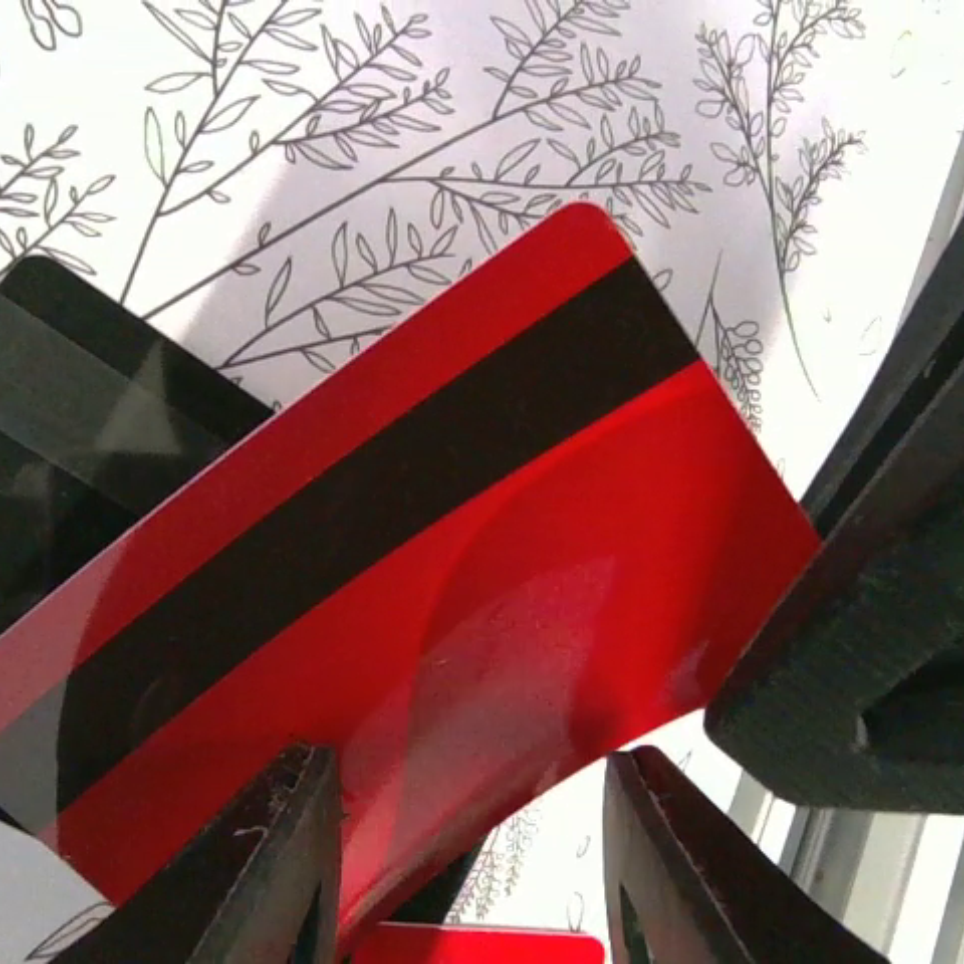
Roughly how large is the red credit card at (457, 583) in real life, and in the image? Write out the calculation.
True span ≈ 8.4 cm
Edges: (73, 865), (721, 390)
Apparent span = sqrt((721 - 73)^2 + (865 - 390)^2) = 803 px
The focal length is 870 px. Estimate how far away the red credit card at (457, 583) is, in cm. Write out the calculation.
Distance from the camera = focal length * true span / apparent span = 870 * 8.4 / 803 = 9.1 cm
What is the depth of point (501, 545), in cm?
8.7
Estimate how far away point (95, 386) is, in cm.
10.0
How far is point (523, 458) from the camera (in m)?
0.084
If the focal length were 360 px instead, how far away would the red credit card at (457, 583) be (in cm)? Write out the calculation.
Distance from the camera = focal length * true span / apparent span = 360 * 8.4 / 803 = 3.8 cm
